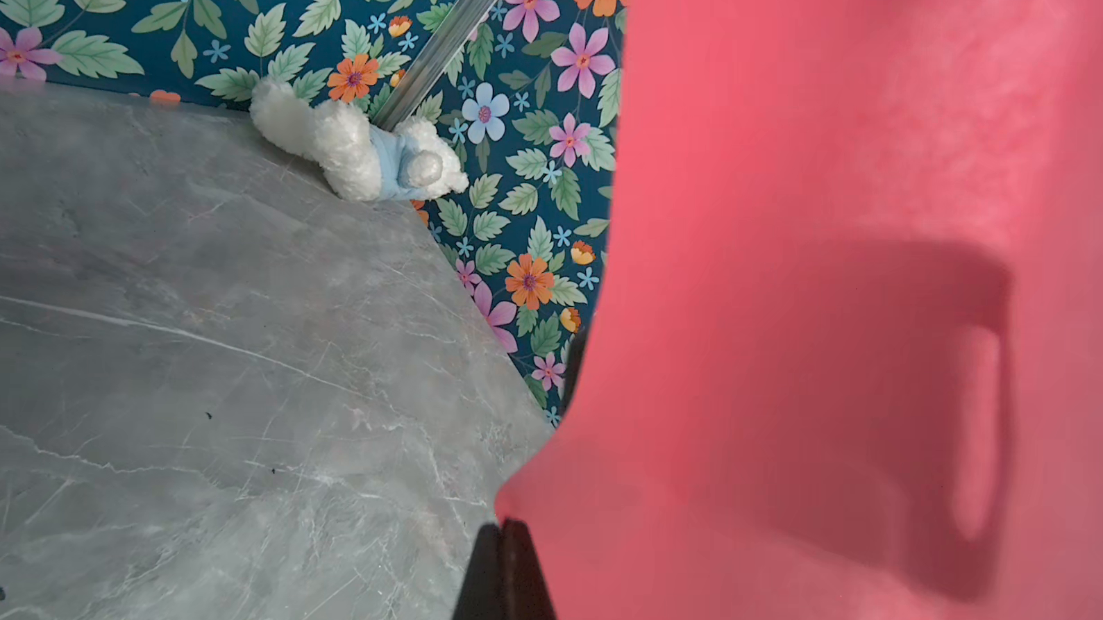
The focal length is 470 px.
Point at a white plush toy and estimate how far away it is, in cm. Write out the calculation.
Position in the image: (382, 169)
Edge pixels: (255, 125), (467, 180)
Span in the image = √((467 - 255)² + (180 - 125)²) = 219 px
Real span ≈ 29.3 cm
Distance from the camera = focal length × real span / span in the image = 470 × 29.3 / 219 = 62.9 cm
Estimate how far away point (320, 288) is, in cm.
54.2
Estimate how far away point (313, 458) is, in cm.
42.9
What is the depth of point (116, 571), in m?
0.30
